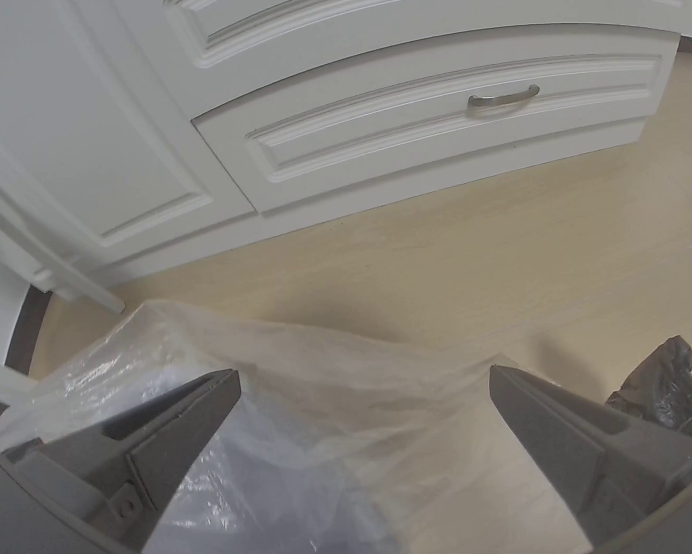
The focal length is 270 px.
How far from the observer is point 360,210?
47.2 cm

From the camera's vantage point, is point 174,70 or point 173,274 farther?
point 173,274

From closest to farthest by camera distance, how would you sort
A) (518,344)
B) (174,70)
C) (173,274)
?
(174,70) < (518,344) < (173,274)

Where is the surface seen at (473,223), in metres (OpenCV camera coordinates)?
(0.204, -0.081, 0.401)

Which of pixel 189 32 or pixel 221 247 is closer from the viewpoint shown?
pixel 189 32

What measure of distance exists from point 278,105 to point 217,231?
27.8cm

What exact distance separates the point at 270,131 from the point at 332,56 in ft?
0.405

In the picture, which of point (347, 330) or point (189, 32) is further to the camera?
point (347, 330)

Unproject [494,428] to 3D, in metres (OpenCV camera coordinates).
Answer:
(0.165, 0.178, 0.271)

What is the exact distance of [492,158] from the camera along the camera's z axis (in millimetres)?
391

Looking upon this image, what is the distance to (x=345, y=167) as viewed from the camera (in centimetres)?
37.0

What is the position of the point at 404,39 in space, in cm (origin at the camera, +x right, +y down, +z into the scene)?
(6.1, -24.6, 21.7)

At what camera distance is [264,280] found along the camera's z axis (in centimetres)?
46.7

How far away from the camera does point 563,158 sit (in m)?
0.398

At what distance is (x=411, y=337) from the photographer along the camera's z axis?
13.90 inches

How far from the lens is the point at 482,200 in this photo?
41.6cm

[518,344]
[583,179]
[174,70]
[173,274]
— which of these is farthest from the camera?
[173,274]

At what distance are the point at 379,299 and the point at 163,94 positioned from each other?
38.8cm

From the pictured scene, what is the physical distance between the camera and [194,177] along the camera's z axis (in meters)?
0.355

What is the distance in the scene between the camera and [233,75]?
233mm

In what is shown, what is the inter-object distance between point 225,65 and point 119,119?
0.557ft

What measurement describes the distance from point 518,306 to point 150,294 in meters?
0.697

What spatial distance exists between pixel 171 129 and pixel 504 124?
0.462 metres
